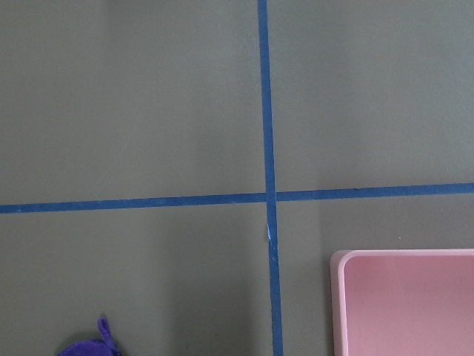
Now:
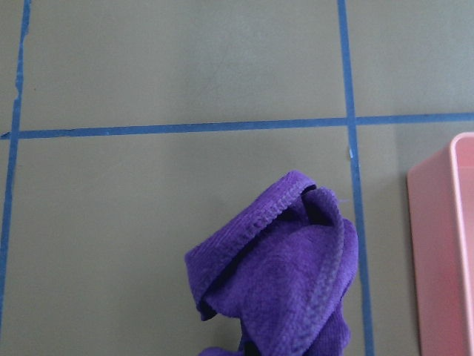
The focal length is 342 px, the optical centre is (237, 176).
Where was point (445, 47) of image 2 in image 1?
[382, 108]
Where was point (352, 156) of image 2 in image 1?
[270, 237]
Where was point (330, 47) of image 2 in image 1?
[251, 112]
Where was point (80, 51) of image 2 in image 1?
out of view
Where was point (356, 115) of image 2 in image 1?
[276, 190]
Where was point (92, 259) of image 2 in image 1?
[4, 342]
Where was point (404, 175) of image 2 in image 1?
[327, 259]
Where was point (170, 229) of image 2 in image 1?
[79, 314]
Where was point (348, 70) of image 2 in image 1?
[269, 138]
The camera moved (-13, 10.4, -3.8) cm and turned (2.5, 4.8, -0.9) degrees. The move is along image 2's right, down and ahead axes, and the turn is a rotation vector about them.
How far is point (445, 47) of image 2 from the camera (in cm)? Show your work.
Same point in image 1: (382, 108)
Lens distortion: small
Without the rotation = (382, 108) rotated by (-2.5, -4.8, 0.9) degrees = (349, 127)
Shift in x = 349 − 445 = -96 px
Pixels from centre = 349 − 237 = 112 px
Depth = (focal length × move right − pixels from centre × move ahead) ÷ shift = (342 × (-13) − 112 × (-3.8)) ÷ (-96) = (-4446 − (-425.6)) ÷ (-96) = -4020.4 ÷ (-96) = 41.9 cm
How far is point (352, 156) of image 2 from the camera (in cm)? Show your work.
Same point in image 1: (270, 237)
Lens distortion: small
Without the rotation = (270, 237) rotated by (-2.5, -4.8, 0.9) degrees = (240, 253)
Shift in x = 240 − 352 = -112 px
Pixels from centre = 240 − 237 = 3 px
Depth = (focal length × move right − pixels from centre × move ahead) ÷ shift = (342 × (-13) − 3 × (-3.8)) ÷ (-112) = (-4446 − (-11.4)) ÷ (-112) = -4434.6 ÷ (-112) = 39.6 cm
